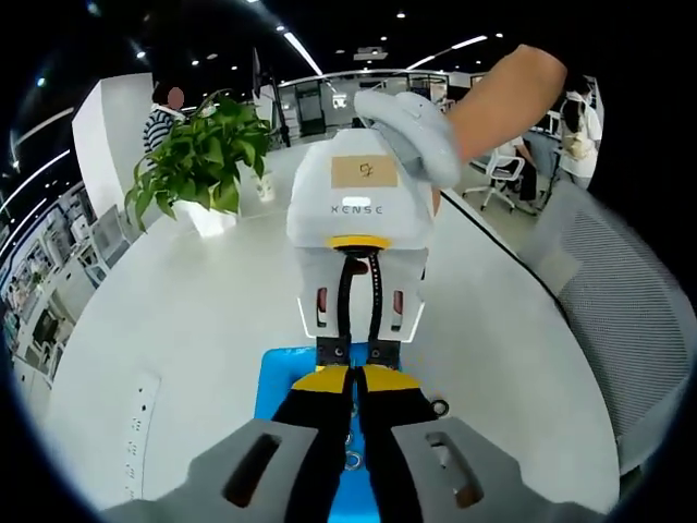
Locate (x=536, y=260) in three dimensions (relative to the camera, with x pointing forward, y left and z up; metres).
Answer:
(0.298, -0.310, 0.002)

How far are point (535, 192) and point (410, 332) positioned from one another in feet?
8.349

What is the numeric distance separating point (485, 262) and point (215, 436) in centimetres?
43.6

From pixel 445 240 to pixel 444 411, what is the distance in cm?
28.4

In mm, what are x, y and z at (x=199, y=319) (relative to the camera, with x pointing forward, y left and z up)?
(296, 240, -90)

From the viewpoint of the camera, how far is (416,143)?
3.25 inches

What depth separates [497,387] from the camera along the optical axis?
17.6cm

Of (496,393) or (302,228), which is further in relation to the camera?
(496,393)

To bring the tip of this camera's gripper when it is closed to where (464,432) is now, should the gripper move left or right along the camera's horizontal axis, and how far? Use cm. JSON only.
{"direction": "right", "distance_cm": 2.9}

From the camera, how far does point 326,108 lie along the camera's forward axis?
4.893 metres

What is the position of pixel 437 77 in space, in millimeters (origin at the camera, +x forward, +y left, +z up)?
(4152, -2150, 4682)

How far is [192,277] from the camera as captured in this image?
387 millimetres

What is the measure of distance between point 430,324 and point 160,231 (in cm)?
93.0

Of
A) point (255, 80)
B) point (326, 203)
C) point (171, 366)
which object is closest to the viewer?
point (326, 203)

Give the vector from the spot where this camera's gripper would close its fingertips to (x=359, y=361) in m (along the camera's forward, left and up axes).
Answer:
(0.079, -0.003, -0.031)

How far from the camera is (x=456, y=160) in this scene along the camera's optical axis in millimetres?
84

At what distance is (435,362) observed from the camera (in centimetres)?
21.6

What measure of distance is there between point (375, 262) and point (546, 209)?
33.8 centimetres

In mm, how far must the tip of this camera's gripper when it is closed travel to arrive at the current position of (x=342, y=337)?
35

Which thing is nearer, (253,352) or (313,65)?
(253,352)

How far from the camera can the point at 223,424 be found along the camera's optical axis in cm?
17.2

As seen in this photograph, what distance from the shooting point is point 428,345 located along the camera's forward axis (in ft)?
0.763

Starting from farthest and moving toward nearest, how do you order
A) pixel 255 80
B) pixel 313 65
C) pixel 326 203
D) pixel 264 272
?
pixel 313 65 → pixel 255 80 → pixel 264 272 → pixel 326 203

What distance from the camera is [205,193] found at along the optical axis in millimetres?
378

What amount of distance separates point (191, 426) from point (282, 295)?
228 mm

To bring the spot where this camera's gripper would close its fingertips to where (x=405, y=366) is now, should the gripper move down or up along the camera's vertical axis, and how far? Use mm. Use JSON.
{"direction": "down", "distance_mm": 50}

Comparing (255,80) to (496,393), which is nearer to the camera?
(496,393)
